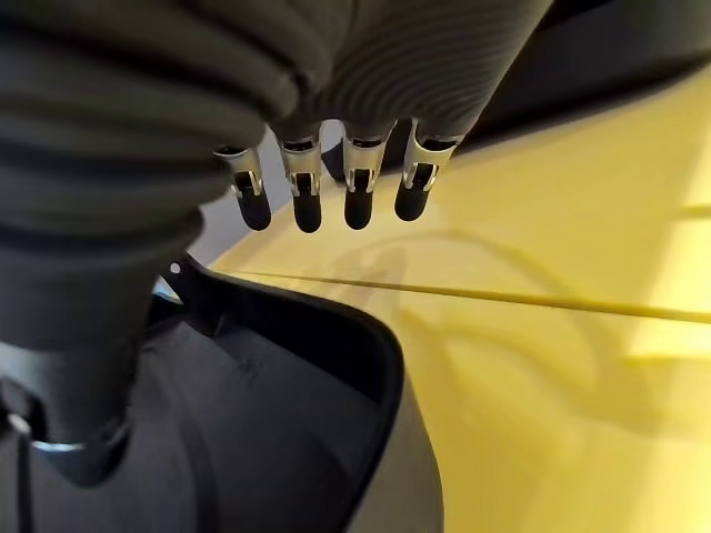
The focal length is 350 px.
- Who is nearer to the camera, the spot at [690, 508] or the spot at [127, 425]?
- Of the two, the spot at [690, 508] and the spot at [127, 425], the one nearest the camera is the spot at [690, 508].
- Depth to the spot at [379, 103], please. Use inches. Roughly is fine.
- The camera is separated from the spot at [379, 103] by 3in.
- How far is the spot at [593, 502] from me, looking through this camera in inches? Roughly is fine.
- The depth at the spot at [593, 502] is 3in.
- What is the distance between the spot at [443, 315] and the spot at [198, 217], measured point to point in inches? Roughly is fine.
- Taking depth into account, the spot at [443, 315] and the spot at [198, 217] are 5in apart.
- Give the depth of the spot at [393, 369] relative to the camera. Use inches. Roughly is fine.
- From the viewpoint of this photo, the spot at [393, 369] is 3in away.
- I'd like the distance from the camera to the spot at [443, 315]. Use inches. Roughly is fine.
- Looking through the camera, the spot at [443, 315] is about 6in away.
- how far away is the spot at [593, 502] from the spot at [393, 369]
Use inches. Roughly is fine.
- Measured point to point, the spot at [393, 369] and the spot at [593, 502] are 2in apart.
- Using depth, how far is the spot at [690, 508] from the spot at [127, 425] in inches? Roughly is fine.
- The spot at [690, 508] and the spot at [127, 425] sit about 6in from each other.
